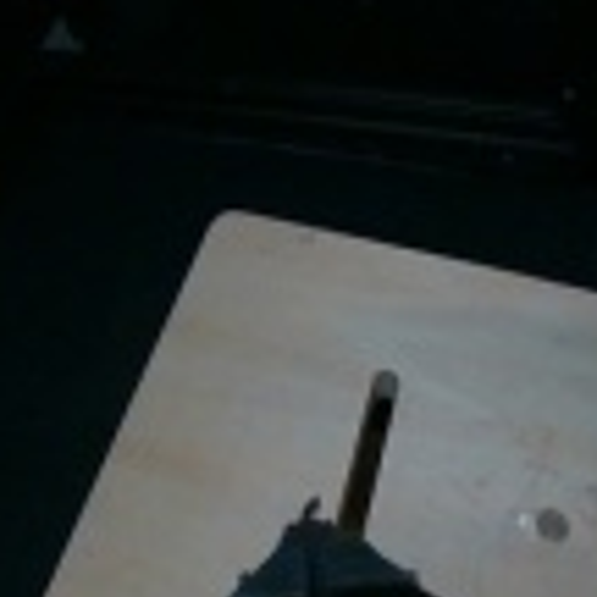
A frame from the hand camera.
From where this photo was taken, how far away is the spot at pixel (378, 345)?
Answer:
~12.1 inches
Work out how much farther the spot at pixel (395, 152) lies from the camera than the spot at pixel (433, 339) does.
Answer:
~10.8 inches
From the camera's point of view, which is nearer: the spot at pixel (268, 295) or the spot at pixel (422, 500)?
Answer:
the spot at pixel (422, 500)
Straight-line distance, the spot at pixel (422, 500) to the spot at pixel (433, 339)?
Answer:
~2.2 inches
How far would I have to move to get from the spot at pixel (395, 152) to the spot at pixel (483, 538) in a straight line?
Answer:
~13.7 inches
camera to the spot at pixel (240, 411) distance pls
Answer:
~11.5 inches
From this vantage point, how far off is the spot at pixel (483, 538)?
Answer:
~10.1 inches
